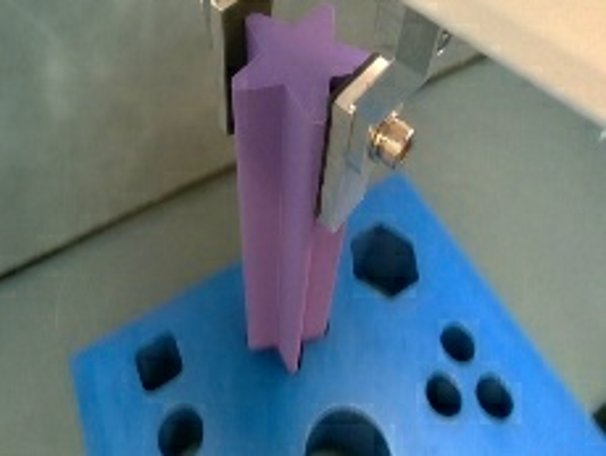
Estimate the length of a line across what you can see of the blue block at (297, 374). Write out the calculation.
Physical size ≈ 25.6 cm
Edges: (75, 374), (551, 374)
Size in the image = 551 - 75 = 476 px
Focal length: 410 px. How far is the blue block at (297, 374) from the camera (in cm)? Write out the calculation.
Depth = focal length · physical size / size in the image = 410 · 25.6 / 476 = 22.1 cm
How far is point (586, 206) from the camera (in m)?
0.342
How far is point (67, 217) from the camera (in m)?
0.316
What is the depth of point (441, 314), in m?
0.237
